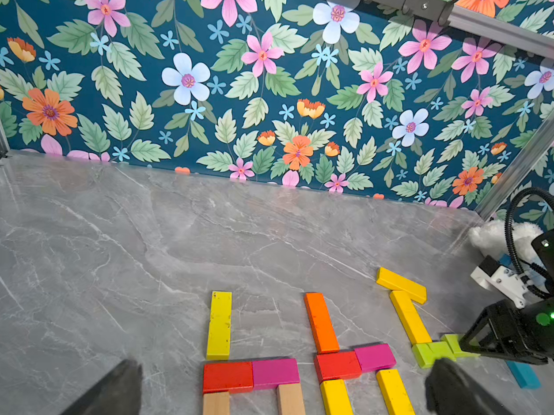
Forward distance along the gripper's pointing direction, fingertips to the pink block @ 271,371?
0.187 m from the fingertips.
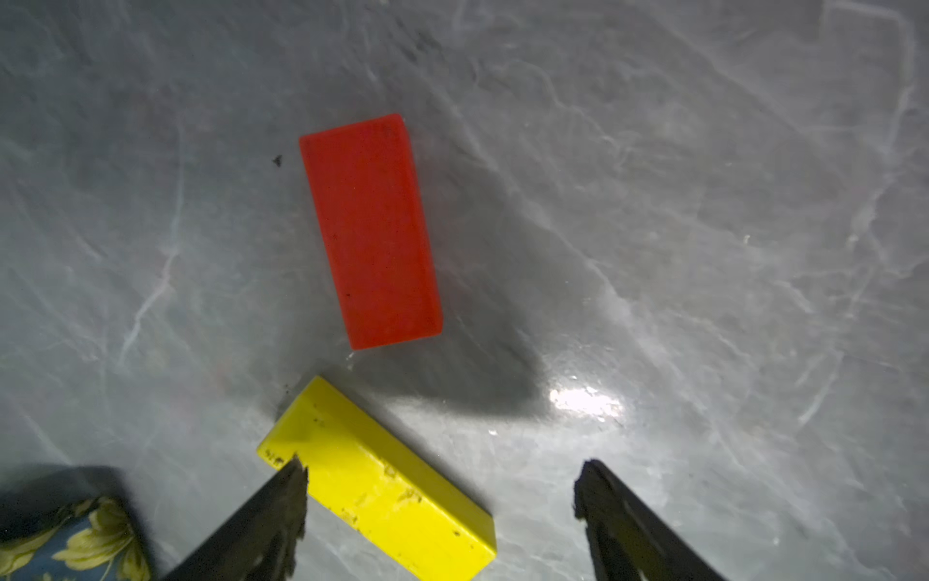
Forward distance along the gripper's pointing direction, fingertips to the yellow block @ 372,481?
0.009 m from the fingertips.
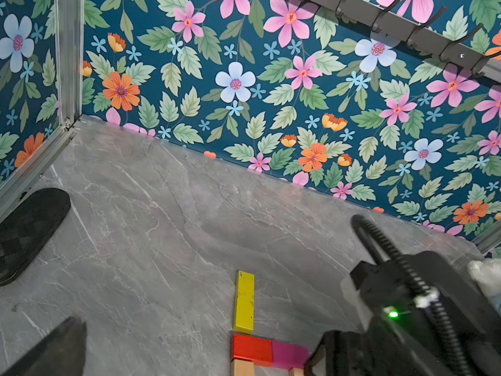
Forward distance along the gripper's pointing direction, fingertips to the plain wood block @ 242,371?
0.167 m from the fingertips.
